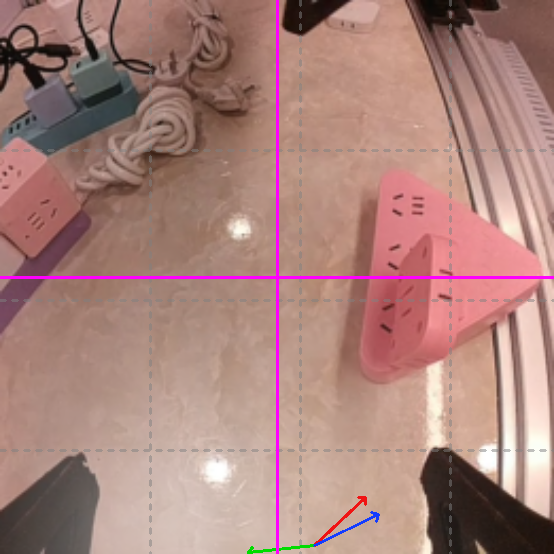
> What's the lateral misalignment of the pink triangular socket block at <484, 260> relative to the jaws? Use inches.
Approximately 5.8 inches right.
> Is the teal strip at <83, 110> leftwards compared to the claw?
Yes
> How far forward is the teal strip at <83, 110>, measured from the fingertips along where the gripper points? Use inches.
13.2 inches or so.
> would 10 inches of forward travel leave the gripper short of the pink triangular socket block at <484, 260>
No
